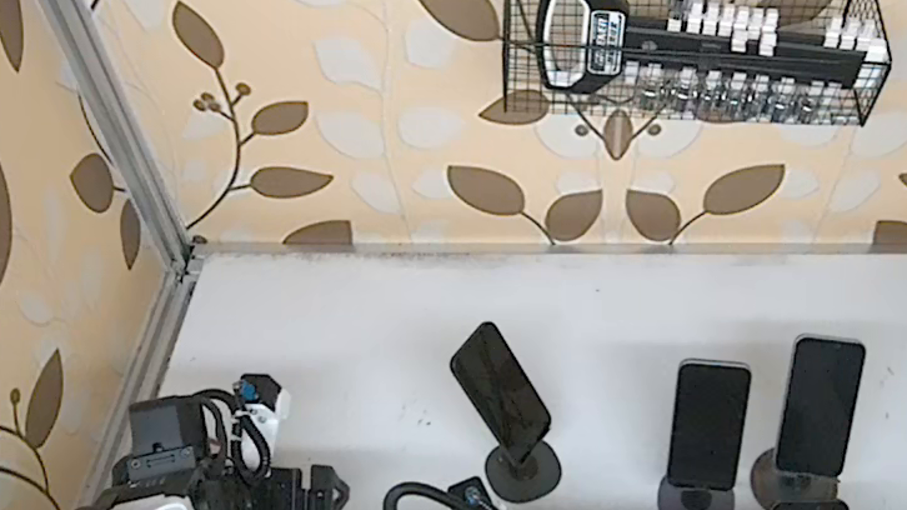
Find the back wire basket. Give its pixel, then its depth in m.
(732, 15), 0.825 m
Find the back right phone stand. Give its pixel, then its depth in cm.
(773, 485), 99.4 cm
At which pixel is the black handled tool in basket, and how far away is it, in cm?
(589, 39), 85.8 cm
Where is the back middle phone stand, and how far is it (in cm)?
(698, 509), 98.8 cm
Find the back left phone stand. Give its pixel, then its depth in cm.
(526, 480), 101.7 cm
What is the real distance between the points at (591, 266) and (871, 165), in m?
0.38
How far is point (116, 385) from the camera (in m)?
1.15
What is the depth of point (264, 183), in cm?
118.3
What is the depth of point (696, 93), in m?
0.90
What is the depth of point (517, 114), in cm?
111.5
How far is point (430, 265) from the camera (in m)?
1.22
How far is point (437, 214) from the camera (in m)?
1.22
